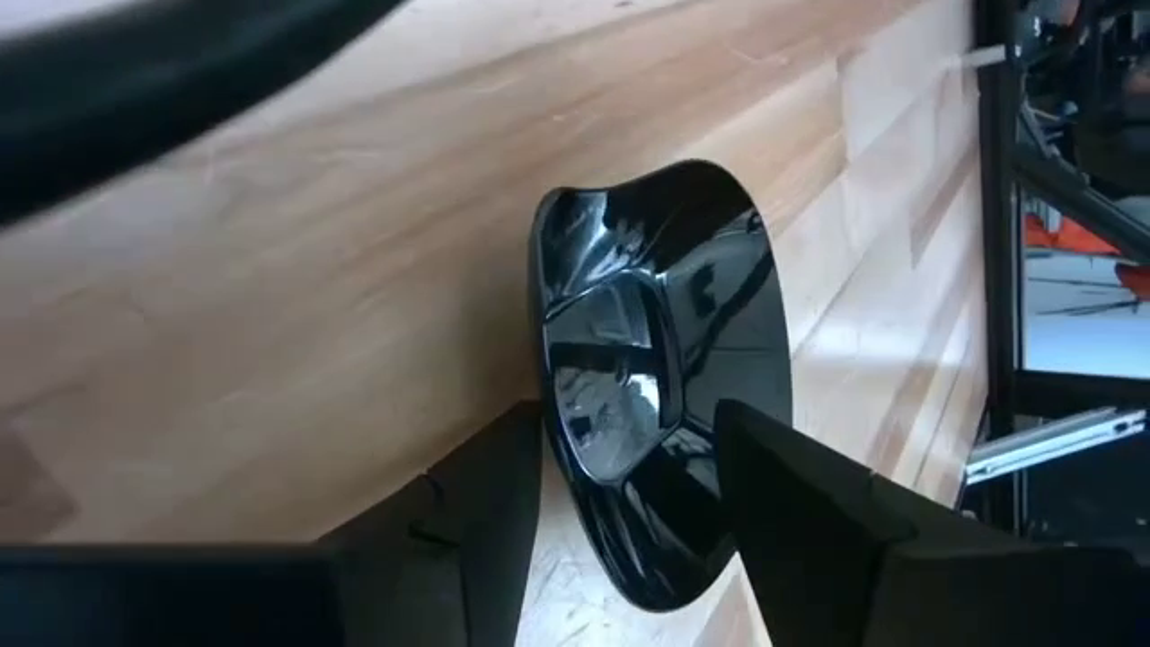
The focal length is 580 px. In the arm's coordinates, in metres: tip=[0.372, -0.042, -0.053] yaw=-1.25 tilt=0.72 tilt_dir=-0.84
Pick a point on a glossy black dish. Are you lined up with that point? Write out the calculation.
Glossy black dish: pixel (653, 275)
Where the gripper would land if lowered vertically: (628, 429)
Offset right in the picture ≈ 0.009 m
Offset up in the picture ≈ 0.030 m
Picture right, in the arm's axes = (cos(yaw), sin(yaw)) = (cos(-1.25), sin(-1.25)) = (0.315, -0.949)
Picture up, in the arm's axes = (-sin(yaw), cos(yaw)) = (0.949, 0.315)
Move = offset right × picture right + offset up × picture up = 0.009 × (0.315, -0.949) + 0.030 × (0.949, 0.315) = (0.031, 0.001) m
New position = tip + move = (0.372, -0.042) + (0.031, 0.001) = (0.403, -0.041) m
Distance to move = √(0.031² + 0.001²) = 0.031 m
Lined up (within 0.02 m)? 0.031 ≥ 0.02, so no
